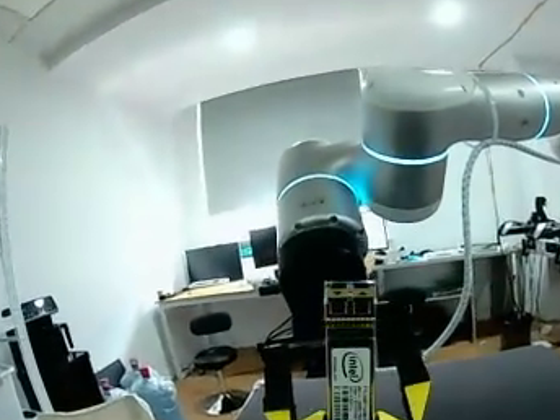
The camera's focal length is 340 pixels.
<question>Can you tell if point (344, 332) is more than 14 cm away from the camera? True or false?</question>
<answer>False</answer>
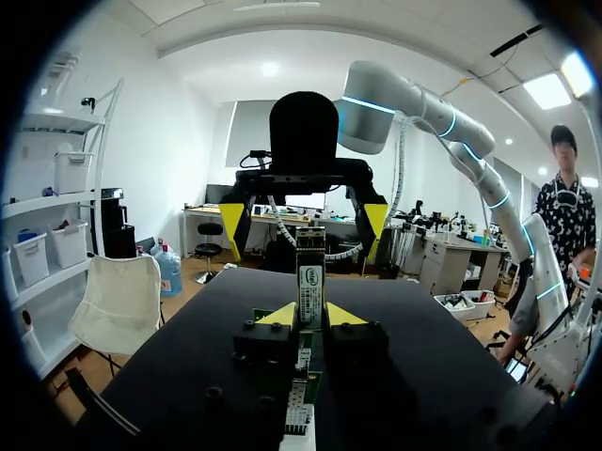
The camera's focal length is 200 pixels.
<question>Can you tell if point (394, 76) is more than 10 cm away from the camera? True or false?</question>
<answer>True</answer>
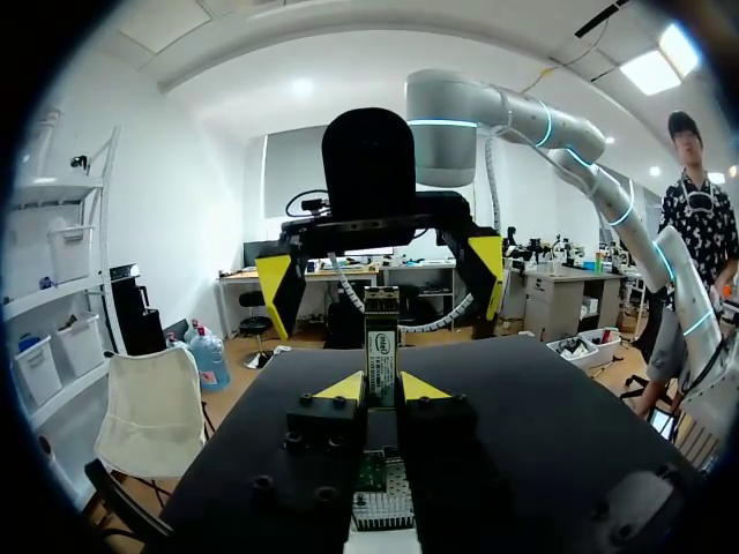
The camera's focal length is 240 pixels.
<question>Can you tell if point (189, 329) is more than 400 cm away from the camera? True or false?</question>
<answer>False</answer>
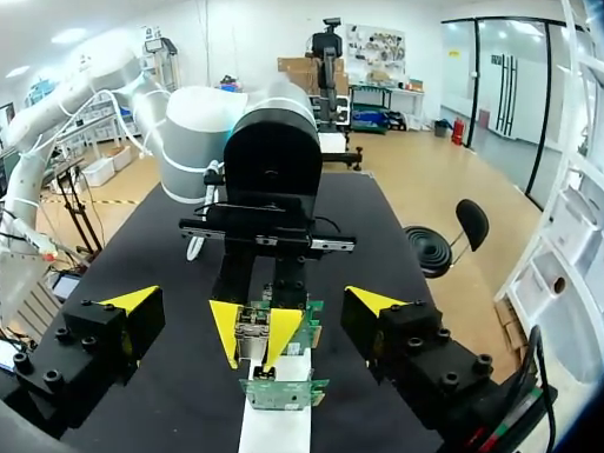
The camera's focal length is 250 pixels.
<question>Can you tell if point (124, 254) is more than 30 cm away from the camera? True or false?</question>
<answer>True</answer>
